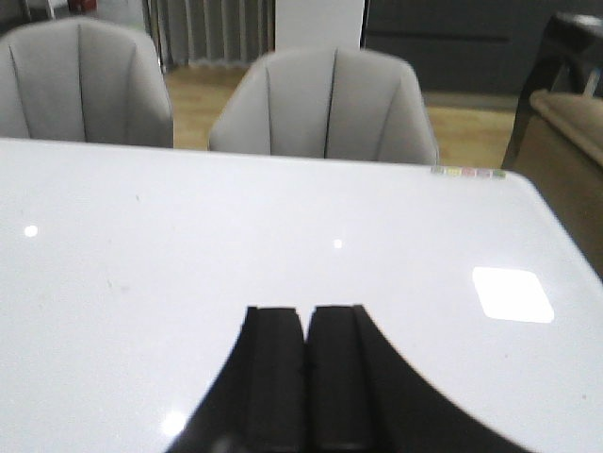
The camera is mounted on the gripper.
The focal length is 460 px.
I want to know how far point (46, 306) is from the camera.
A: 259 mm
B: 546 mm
B
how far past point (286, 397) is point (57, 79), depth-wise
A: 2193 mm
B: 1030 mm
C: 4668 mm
B
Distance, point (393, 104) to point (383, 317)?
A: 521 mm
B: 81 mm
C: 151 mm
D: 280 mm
A
